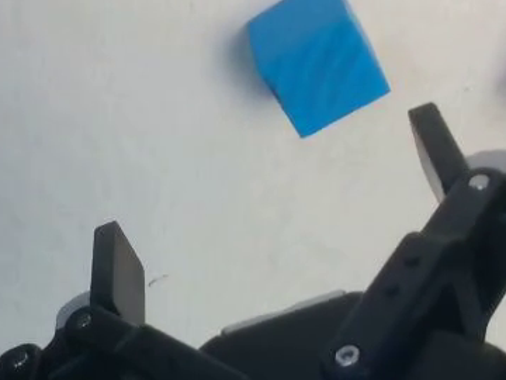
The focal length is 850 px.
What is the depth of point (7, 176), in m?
0.52
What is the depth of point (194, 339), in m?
0.61
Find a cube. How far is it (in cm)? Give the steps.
Pixel: (319, 55)
Edge pixels: (282, 0), (344, 116)
Size in pixels = sqrt((344 - 282)^2 + (116 - 0)^2) = 132 px
Actual size ≈ 6.7 cm
Depth = focal length * actual size / size in pixels = 850 * 6.7 / 132 = 43.1 cm
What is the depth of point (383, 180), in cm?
51.6
